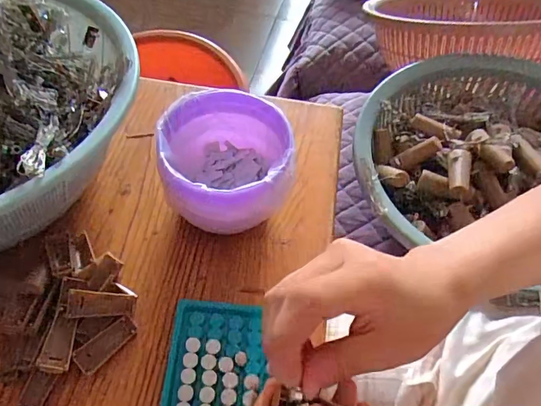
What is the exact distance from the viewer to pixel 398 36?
21.99 inches

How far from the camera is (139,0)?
143.1 cm

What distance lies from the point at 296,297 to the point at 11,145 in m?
0.228

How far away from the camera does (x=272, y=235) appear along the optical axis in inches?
15.82

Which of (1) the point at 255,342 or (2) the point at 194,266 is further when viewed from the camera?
(2) the point at 194,266

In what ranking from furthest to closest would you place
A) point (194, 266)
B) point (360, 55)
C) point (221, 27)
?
point (221, 27)
point (360, 55)
point (194, 266)

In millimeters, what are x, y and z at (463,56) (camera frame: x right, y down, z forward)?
(221, -168, 518)

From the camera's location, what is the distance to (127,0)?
142.0 cm

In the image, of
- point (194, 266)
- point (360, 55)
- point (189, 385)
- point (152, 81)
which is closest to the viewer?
point (189, 385)

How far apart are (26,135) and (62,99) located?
45 millimetres

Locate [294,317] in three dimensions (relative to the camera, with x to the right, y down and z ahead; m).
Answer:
(0.010, 0.048, 0.185)

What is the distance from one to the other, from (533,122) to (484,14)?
0.930ft

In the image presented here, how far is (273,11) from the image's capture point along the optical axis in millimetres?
1641

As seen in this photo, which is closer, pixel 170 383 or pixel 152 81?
pixel 170 383

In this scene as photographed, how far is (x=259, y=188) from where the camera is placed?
1.072ft

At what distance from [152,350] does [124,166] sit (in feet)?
0.617

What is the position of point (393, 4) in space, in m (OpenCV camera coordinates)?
(0.190, -0.309, 0.696)

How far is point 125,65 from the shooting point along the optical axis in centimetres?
34.0

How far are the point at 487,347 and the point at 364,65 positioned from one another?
51.6 centimetres

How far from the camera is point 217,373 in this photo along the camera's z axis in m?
0.321

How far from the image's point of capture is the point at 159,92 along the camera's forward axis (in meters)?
0.498

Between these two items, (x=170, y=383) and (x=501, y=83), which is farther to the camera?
(x=501, y=83)

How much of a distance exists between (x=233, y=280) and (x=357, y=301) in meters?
0.197
